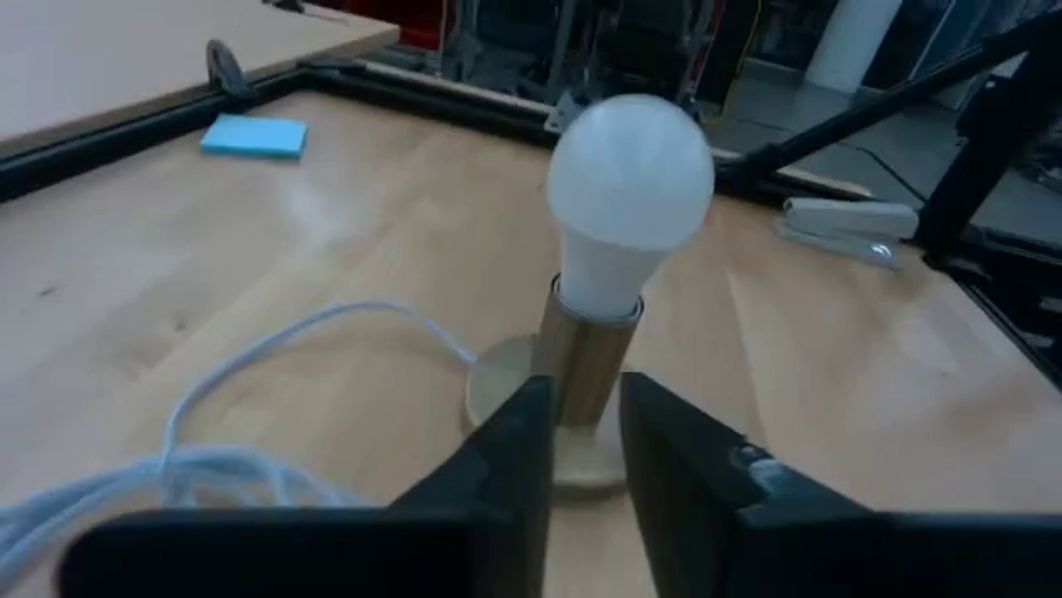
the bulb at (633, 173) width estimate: 5.4 centimeters
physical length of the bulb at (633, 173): 8.0 centimeters
